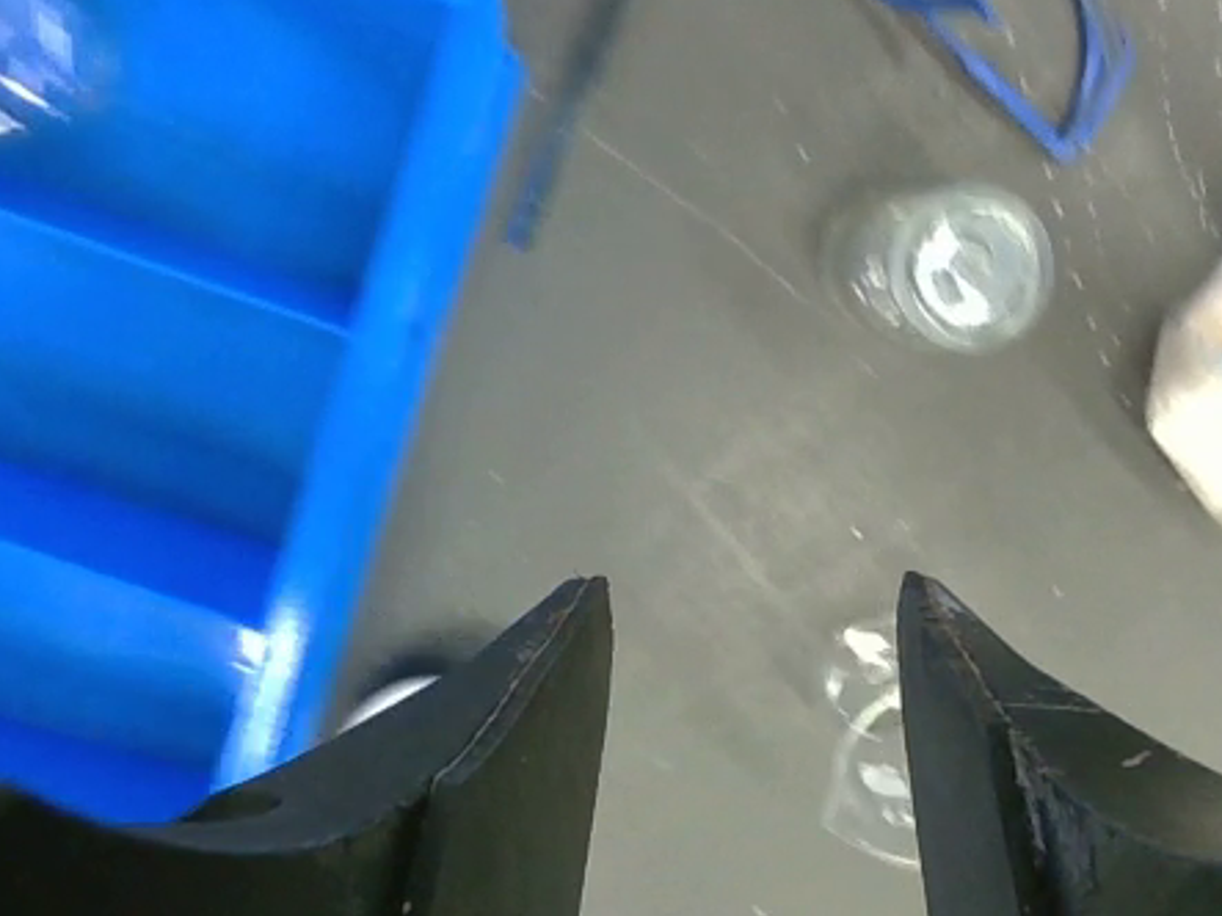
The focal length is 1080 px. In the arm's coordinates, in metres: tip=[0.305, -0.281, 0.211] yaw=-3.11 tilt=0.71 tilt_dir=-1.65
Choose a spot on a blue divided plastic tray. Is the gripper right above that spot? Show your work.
Blue divided plastic tray: pixel (177, 351)
Where the gripper would land: (696, 424)
Error right in the image ≈ -0.157 m
Error up in the image ≈ 0.026 m
Image right, in the arm's axes = (cos(yaw), sin(yaw)) = (cos(-3.11), sin(-3.11)) = (-1.000, -0.032)
Image up, in the arm's axes = (-sin(yaw), cos(yaw)) = (0.032, -1.000)
Move = error right * image right + error up * image up = -0.157 * (-1.000, -0.032) + 0.026 * (0.032, -1.000) = (0.158, -0.021) m
Goal = tip + move = (0.305, -0.281) + (0.158, -0.021) = (0.463, -0.302) m
Length of the move = sqrt(0.158^2 + (-0.021)^2) = 0.159 m
Lined up (within 0.02 m)? 0.159 >= 0.02, so no
